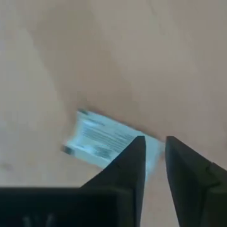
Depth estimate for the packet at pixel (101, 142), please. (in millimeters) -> 140 millimeters
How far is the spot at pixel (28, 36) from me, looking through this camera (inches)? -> 6 inches
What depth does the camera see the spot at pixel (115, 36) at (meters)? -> 0.13 meters
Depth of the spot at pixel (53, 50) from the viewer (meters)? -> 0.14 meters
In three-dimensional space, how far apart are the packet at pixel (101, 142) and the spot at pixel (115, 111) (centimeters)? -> 2 centimeters
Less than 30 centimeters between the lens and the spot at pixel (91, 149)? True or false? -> true
